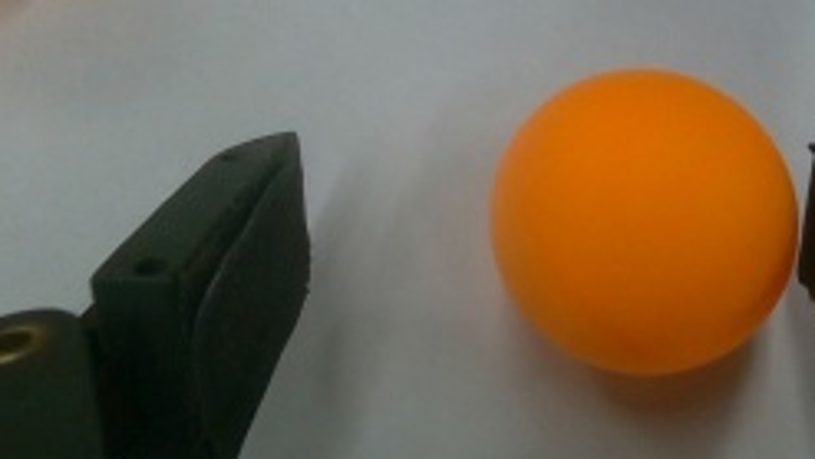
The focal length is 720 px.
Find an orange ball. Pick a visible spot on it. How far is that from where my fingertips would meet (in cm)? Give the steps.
Where the fingertips would meet: at (547, 173), depth ~ 11.2 cm
Orange ball: at (645, 203), depth ~ 8.1 cm
Ahead = object depth - fingertip depth = 8.1 - 11.2 = -3.1 cm
Right of the fingertips ~ 0.8 cm
Down from the fingertips ~ 0.2 cm
Total distance = sqrt(ahead**2 + right**2 + down**2) = sqrt((-3.1)**2 + 0.8**2 + 0.2**2) = 3.2 cm
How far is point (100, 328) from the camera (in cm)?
6.2
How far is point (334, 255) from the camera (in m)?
0.11
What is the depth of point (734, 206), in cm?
8.2
